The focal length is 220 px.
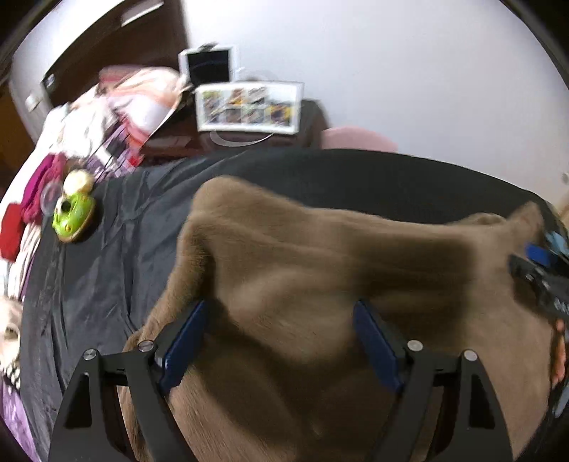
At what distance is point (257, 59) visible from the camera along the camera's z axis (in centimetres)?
57.4

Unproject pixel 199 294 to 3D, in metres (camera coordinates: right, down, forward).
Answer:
(-0.046, 0.030, 0.117)

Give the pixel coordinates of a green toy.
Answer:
(72,216)

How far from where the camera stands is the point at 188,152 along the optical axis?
0.545 m

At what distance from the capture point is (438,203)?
20.0 cm

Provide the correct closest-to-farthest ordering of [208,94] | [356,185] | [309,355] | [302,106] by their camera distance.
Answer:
[309,355], [356,185], [208,94], [302,106]

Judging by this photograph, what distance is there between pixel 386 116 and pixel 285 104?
40.8 cm

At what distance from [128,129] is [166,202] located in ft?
2.331

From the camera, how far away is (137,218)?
18.8cm

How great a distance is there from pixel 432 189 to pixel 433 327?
178 mm

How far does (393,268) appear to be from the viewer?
118mm

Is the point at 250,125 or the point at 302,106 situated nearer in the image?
the point at 250,125

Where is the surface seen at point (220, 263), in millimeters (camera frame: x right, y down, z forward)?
(-34, 12, 123)

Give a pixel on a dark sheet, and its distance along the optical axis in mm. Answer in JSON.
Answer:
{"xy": [106, 256], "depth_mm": 167}

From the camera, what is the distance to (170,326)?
8.1cm

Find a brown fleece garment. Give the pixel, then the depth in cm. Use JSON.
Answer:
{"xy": [320, 256], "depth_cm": 12.1}

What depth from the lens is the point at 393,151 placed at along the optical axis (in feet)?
2.244

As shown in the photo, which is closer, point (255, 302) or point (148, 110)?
point (255, 302)

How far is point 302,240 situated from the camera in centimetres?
12.3

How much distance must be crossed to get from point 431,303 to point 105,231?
298 millimetres
